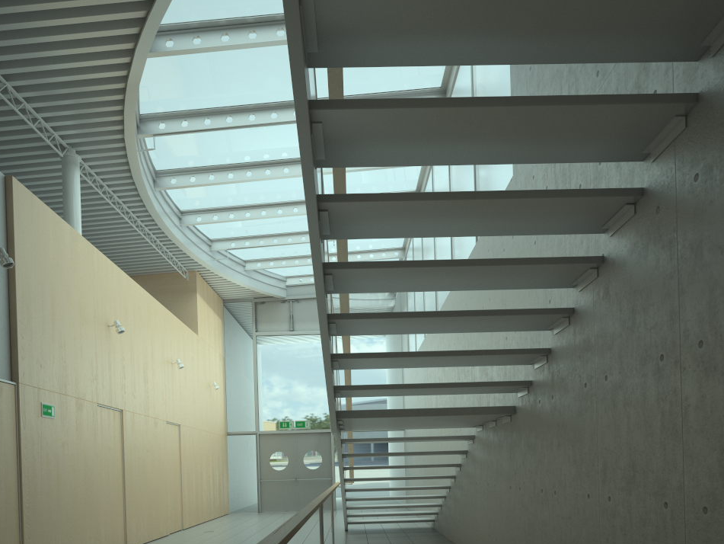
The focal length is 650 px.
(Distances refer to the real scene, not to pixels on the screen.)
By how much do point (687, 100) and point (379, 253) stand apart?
535 inches

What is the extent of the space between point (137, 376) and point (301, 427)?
735 cm

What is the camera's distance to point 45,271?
7457 mm

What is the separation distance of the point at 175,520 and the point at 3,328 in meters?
6.18

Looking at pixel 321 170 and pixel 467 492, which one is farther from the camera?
pixel 467 492

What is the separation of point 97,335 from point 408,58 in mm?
7106

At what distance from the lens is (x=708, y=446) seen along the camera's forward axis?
7.95ft

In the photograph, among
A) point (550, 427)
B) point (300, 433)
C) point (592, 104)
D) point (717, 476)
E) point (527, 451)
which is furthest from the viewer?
point (300, 433)

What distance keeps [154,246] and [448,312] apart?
953 cm

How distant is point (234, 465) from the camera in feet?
54.1

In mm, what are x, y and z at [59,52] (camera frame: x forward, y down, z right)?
(7328, -2051, -2980)

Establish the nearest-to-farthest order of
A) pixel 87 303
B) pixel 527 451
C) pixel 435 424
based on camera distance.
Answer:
pixel 527 451 < pixel 435 424 < pixel 87 303

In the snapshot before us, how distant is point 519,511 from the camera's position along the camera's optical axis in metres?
5.07

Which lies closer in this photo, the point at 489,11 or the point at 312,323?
the point at 489,11

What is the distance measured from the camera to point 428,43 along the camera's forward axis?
8.90 feet

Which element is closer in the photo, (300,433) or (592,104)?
(592,104)

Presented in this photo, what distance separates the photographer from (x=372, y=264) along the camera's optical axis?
3638 mm

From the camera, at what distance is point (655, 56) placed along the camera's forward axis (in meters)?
2.83

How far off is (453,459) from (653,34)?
6.72 metres

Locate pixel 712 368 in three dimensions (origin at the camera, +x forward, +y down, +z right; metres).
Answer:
(2.47, 0.35, 1.34)

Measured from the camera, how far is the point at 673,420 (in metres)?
2.72

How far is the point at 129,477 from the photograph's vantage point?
9.16m

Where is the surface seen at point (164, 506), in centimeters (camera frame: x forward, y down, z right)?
(1065, 393, -345)
